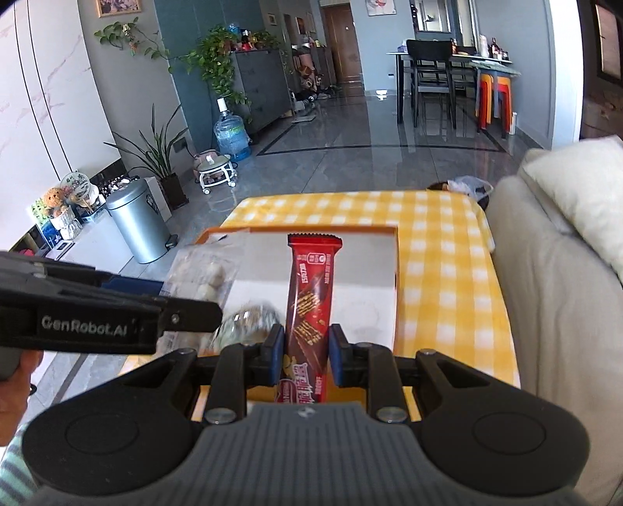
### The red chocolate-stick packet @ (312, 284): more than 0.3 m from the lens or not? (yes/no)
No.

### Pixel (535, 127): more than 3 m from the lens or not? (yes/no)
No.

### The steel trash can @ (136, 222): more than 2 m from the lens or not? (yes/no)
No.

